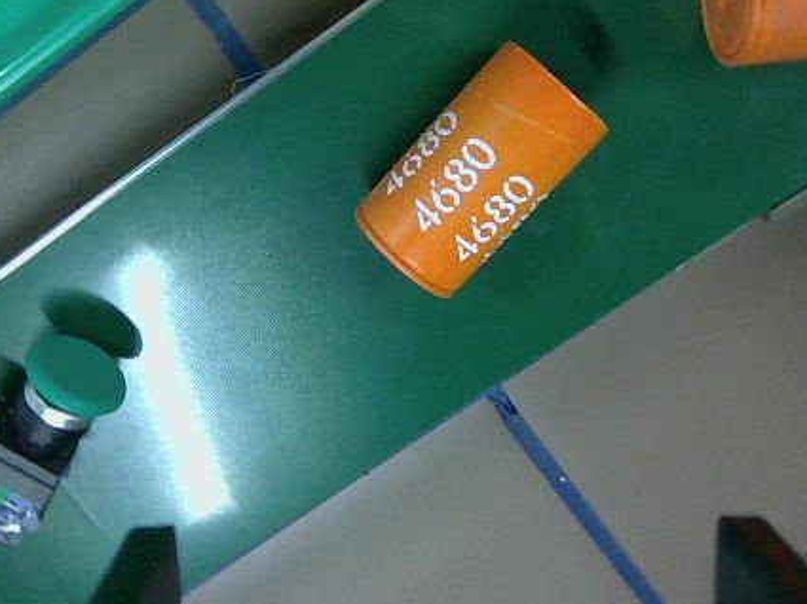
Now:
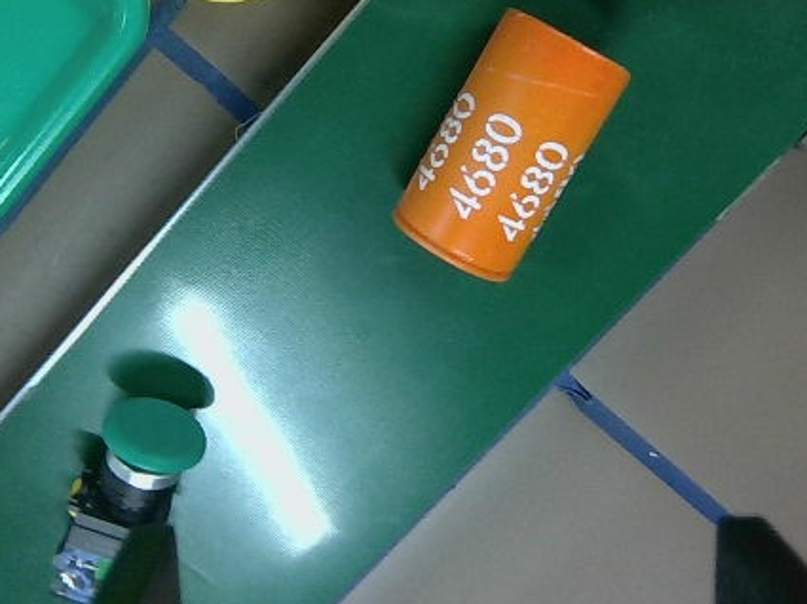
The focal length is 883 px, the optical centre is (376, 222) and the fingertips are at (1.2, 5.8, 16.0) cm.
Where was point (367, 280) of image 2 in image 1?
[315, 268]
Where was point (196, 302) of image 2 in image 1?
[144, 255]
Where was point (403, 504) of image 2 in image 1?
[304, 489]
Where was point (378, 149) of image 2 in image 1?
[355, 145]
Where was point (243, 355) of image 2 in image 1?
[179, 316]
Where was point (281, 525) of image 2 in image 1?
[181, 487]
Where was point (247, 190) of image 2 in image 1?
[219, 158]
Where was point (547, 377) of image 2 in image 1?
[474, 391]
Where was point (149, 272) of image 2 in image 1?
[105, 215]
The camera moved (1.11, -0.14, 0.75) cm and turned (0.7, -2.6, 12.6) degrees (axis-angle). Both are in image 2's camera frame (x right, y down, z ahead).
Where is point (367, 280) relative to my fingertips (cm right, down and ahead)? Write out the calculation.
Same point in image 1: (315, 268)
Lens distortion: small
With the camera's turn undone = (315, 268) rotated by (-0.7, 2.6, -12.6) degrees = (367, 286)
Parallax in y = 286 - 280 = 6 px, too small to triangulate
Depth by eye: about 32.9 cm
Right of the camera = (x - centre x) * depth / focal length = (367 - 376) * 32.9 / 883 = -0.3 cm
Down from the camera = (y - centre y) * depth / focal length = (280 - 222) * 32.9 / 883 = 2.2 cm
From the fingertips = (right, down, depth) - fingertips = (-0.3, 2.2, 32.9) - (1.2, 5.8, 16.0) = (-1.5, -3.6, 16.9) cm
Between the fingers? no
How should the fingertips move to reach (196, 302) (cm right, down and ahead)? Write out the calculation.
Same point in image 1: (144, 255)
Lens distortion: small
With the camera's turn undone = (144, 255) rotated by (-0.7, 2.6, -12.6) degrees = (200, 310)
Parallax in y = 310 - 302 = 8 px, too small to triangulate
Depth by eye: about 32.7 cm
Right of the camera = (x - centre x) * depth / focal length = (196 - 376) * 32.7 / 883 = -6.7 cm
Down from the camera = (y - centre y) * depth / focal length = (302 - 222) * 32.7 / 883 = 3.0 cm
From the fingertips = (right, down, depth) - fingertips = (-6.7, 3.0, 32.7) - (1.2, 5.8, 16.0) = (-7.9, -2.8, 16.7) cm
Between the fingers? no
